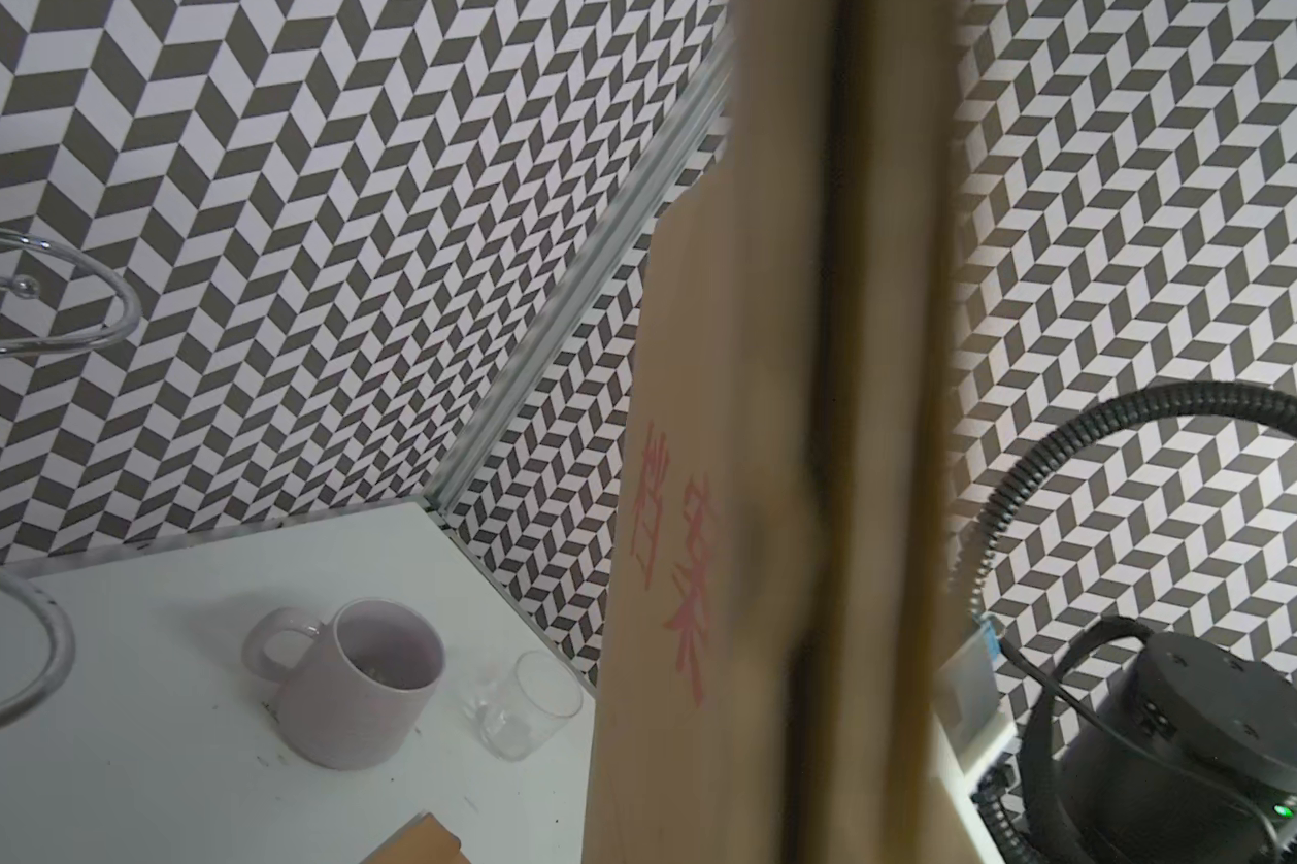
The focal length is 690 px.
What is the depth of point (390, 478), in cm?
78.8
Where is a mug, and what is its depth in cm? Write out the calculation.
Pixel: (362, 680)
Edge pixels: (338, 610), (356, 768)
Span in pixels = √((356 - 338)² + (768 - 610)²) = 159 px
Physical span ≈ 11.6 cm
Distance from the camera = focal length · physical span / span in pixels = 690 · 11.6 / 159 = 50.3 cm
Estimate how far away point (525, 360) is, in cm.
81.2
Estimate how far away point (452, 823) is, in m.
0.566
